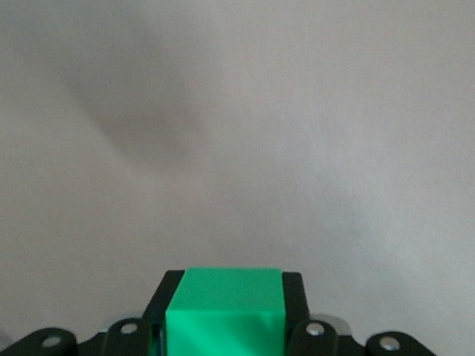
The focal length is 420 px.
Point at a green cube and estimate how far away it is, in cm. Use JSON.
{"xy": [226, 313], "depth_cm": 12.6}
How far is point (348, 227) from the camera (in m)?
0.265
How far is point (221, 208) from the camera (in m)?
0.246
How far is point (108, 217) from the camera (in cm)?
24.0
